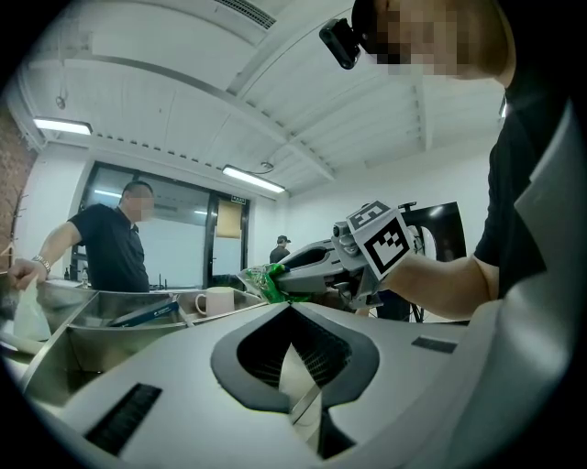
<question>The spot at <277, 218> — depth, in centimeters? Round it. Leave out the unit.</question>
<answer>351</answer>
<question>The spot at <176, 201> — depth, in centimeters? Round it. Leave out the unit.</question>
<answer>213</answer>
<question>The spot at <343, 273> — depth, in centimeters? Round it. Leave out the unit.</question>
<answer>16</answer>
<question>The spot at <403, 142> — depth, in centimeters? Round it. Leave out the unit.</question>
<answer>167</answer>
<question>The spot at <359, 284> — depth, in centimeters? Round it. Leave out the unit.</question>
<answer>16</answer>
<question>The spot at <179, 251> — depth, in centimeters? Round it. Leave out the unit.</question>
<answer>212</answer>
